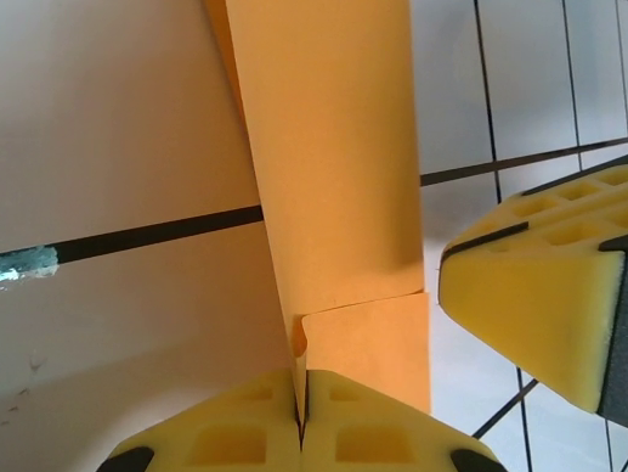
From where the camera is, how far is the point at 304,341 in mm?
128

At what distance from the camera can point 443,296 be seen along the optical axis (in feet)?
0.402

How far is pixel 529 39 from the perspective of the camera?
0.753ft

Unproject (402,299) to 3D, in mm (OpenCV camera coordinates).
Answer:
(28, 20, 154)

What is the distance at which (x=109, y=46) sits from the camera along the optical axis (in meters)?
0.093

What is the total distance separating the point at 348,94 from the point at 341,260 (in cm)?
4.8

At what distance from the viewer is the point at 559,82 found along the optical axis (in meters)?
0.253

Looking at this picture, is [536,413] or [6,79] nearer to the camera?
[6,79]

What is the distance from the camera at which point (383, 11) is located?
5.89 inches

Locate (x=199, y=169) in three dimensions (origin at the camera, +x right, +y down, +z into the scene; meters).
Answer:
(-0.026, -0.015, 0.108)

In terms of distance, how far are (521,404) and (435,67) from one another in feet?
0.486

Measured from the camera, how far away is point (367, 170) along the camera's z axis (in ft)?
0.475

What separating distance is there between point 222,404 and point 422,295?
0.097 m

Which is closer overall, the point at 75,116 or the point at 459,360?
the point at 75,116

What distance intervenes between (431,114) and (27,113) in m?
0.130

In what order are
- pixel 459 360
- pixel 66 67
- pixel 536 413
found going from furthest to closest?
pixel 536 413
pixel 459 360
pixel 66 67

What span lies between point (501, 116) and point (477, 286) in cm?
12.0

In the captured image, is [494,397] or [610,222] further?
[494,397]

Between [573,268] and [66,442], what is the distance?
0.103 metres

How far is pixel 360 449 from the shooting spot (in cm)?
7.4

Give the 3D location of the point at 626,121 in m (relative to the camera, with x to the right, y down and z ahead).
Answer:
(0.216, -0.080, 0.336)

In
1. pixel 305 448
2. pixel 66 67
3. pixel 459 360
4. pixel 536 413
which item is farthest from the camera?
pixel 536 413

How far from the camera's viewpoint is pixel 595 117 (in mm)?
292
